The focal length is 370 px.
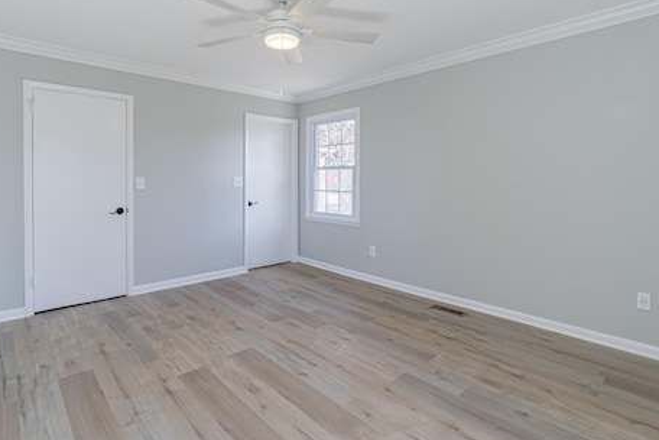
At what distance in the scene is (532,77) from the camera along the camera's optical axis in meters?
3.13

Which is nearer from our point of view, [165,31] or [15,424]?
[15,424]

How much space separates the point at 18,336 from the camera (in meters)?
3.10

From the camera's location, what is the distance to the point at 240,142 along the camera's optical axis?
4.86 m

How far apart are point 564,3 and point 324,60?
2.10 m

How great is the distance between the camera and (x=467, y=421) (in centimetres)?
210

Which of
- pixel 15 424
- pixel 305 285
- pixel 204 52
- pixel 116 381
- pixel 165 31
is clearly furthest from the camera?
pixel 305 285

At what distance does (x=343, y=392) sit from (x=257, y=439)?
592mm

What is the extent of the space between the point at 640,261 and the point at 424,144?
6.72 ft

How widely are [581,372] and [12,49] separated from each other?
522 cm

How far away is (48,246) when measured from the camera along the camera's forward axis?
3.59 m

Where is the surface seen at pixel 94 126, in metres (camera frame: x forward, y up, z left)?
(3.72, 0.97, 2.42)

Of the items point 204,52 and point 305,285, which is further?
point 305,285

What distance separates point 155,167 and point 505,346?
12.6 ft

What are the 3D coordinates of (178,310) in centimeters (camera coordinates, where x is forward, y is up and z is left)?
(369, -85, 147)

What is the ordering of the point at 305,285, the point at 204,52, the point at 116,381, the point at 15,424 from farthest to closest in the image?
the point at 305,285 → the point at 204,52 → the point at 116,381 → the point at 15,424

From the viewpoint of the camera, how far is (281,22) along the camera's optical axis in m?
2.30

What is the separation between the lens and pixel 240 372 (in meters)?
2.58

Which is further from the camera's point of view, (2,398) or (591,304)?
(591,304)

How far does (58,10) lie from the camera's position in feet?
8.58

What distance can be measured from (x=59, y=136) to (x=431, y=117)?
12.3 ft

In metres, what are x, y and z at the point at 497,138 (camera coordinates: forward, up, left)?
(3.39, 0.77, -1.55)

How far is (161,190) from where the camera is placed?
4238 mm
